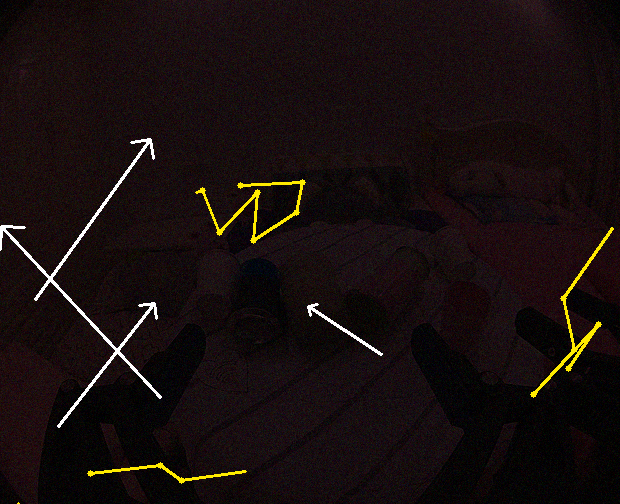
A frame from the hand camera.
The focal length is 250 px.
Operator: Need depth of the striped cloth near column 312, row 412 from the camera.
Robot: 20.2 centimeters
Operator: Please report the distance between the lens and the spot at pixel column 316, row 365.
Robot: 25.3 centimeters
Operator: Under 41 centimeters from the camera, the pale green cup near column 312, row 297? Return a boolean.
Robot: true
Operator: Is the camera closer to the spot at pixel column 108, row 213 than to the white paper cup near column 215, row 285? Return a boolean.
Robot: false
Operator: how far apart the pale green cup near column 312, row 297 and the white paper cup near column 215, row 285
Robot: 13.2 centimeters
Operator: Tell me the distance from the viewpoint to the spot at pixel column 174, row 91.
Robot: 104.1 centimeters
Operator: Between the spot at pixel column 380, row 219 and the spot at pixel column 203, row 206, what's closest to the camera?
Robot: the spot at pixel column 380, row 219
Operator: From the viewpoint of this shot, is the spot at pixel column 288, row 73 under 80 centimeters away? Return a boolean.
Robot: false
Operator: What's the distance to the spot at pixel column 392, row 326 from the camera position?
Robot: 29.6 centimeters
